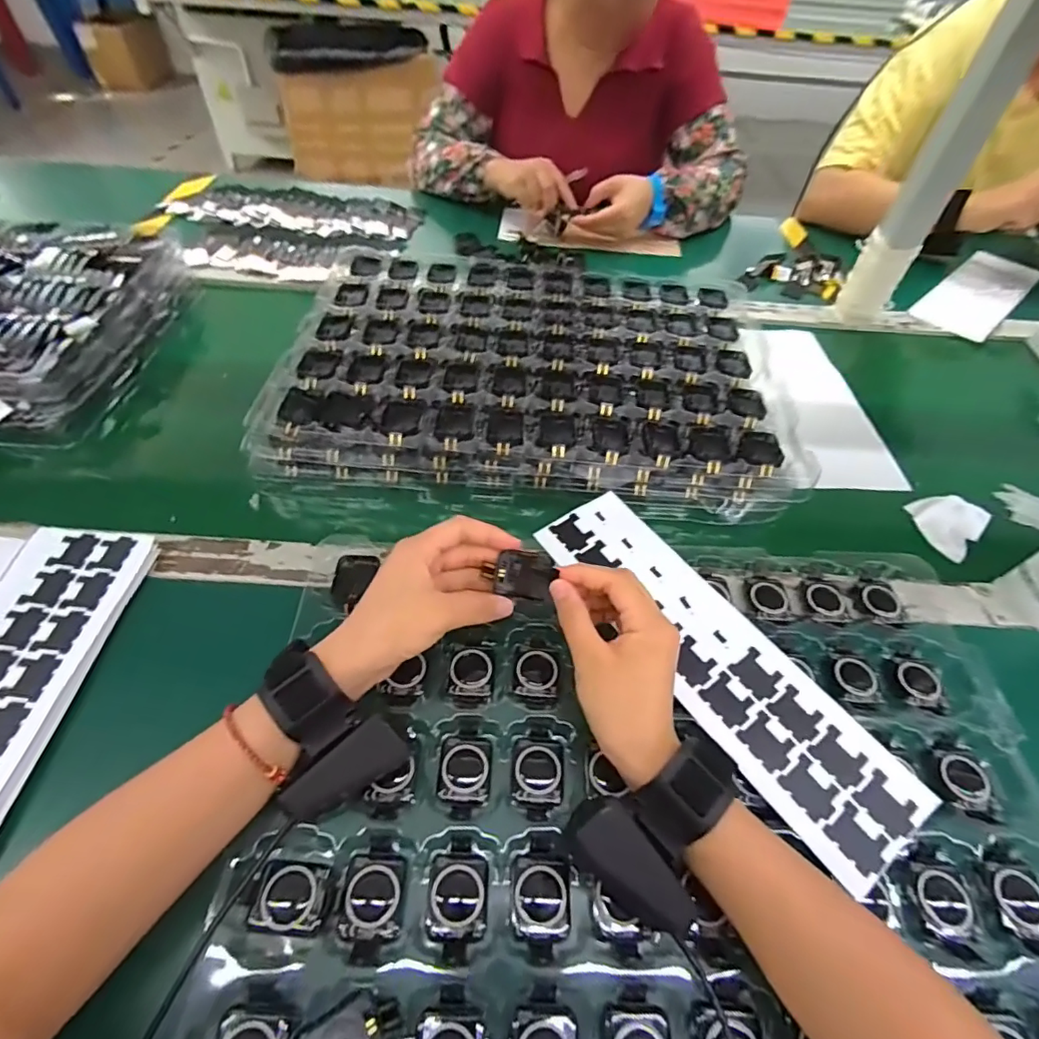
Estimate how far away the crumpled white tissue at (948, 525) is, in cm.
49.5
